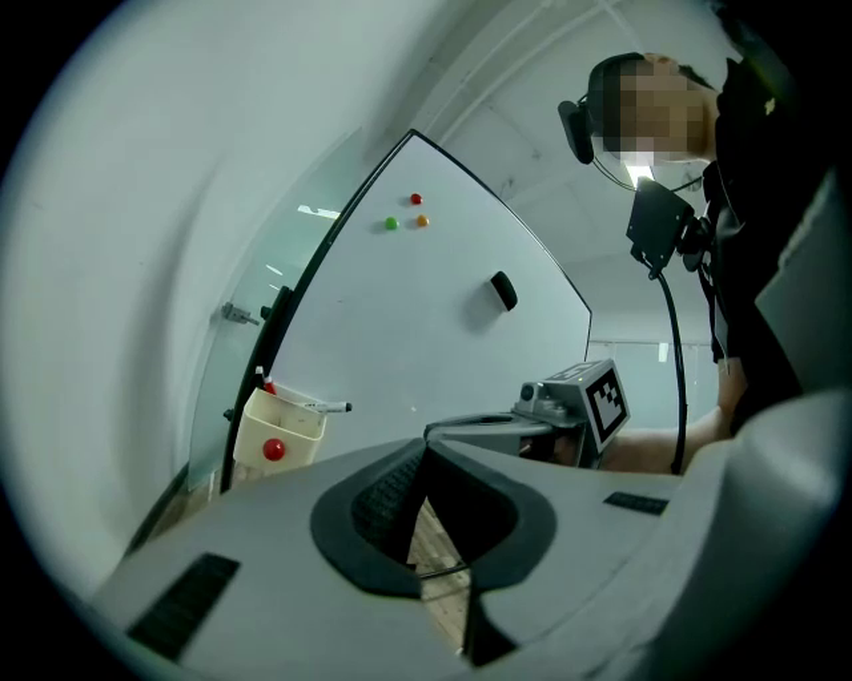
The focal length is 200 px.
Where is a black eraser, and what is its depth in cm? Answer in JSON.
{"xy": [502, 289], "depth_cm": 52.3}
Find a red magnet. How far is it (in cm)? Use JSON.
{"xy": [272, 450], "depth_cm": 20.7}
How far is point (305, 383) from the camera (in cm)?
33.2
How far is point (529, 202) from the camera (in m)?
2.35
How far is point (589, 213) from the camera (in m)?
2.03
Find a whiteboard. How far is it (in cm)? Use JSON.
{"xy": [427, 334], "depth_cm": 45.0}
